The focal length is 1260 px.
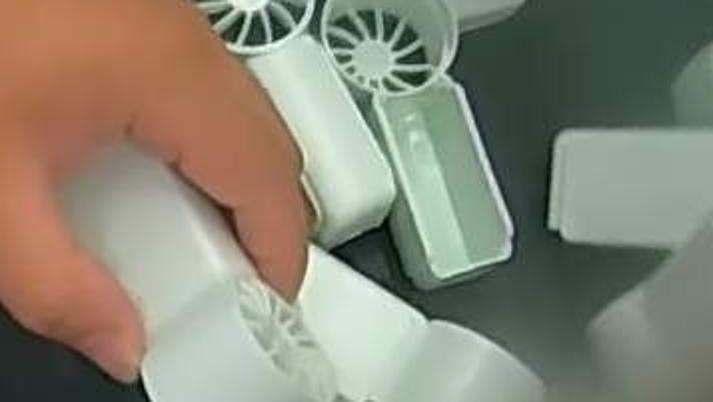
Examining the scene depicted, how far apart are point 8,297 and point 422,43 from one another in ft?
0.536

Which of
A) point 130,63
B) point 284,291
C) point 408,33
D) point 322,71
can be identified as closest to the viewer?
point 130,63

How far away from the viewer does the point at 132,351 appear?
30.4cm

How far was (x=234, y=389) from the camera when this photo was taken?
0.296 m

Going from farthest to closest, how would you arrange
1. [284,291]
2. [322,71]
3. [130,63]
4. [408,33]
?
[408,33] > [322,71] > [284,291] > [130,63]

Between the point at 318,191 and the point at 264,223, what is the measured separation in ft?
0.111

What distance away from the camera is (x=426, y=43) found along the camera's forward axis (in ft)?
1.308

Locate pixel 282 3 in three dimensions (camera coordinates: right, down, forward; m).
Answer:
(-0.021, -0.057, 0.364)

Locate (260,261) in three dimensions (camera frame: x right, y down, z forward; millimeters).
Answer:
(-24, 15, 319)

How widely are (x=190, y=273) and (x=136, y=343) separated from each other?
0.072ft

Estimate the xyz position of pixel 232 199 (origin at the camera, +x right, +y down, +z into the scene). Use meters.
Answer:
(-0.031, 0.000, 0.310)

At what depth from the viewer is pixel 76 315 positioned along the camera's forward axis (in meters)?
0.295

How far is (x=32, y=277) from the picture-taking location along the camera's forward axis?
0.293 metres

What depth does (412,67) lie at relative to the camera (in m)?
0.398

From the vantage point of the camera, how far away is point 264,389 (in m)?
0.293

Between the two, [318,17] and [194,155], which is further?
[318,17]

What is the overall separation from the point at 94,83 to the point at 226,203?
47 millimetres

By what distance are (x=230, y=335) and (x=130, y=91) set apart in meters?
0.062

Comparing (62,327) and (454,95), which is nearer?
(62,327)

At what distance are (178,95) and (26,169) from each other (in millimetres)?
39

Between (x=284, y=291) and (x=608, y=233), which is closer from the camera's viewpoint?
(x=284, y=291)

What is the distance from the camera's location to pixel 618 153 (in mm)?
370

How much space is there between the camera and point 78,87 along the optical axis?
0.285 metres
